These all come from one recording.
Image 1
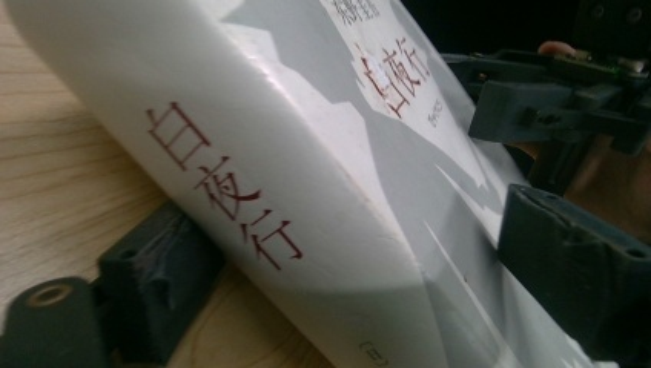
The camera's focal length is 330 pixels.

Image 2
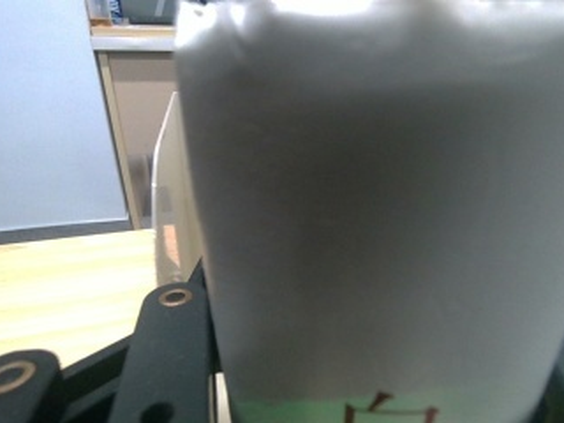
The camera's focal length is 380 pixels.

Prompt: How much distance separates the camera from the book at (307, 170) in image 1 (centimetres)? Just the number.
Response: 5.8

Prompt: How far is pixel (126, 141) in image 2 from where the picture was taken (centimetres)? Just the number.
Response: 143.7

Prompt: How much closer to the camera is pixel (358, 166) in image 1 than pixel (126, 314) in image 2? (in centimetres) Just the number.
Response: 23.3

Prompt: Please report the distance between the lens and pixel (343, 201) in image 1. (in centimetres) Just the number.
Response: 6.0

